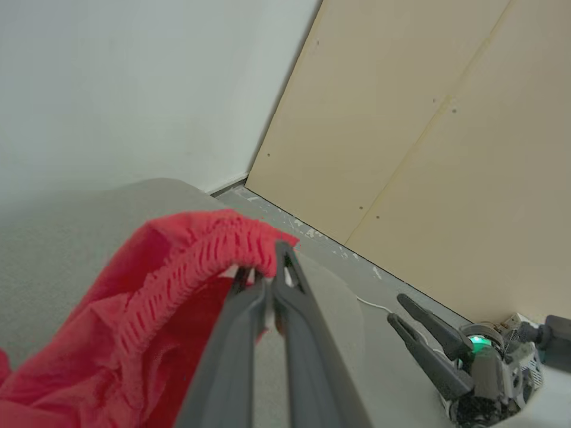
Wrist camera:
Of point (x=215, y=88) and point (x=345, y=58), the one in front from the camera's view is point (x=215, y=88).
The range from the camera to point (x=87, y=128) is 19.9 inches.
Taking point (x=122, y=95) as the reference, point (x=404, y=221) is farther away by 26.4 inches.
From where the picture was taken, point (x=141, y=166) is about 28.2 inches away.
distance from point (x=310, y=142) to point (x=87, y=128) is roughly 37.5 inches
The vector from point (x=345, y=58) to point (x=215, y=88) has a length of 23.2 inches.
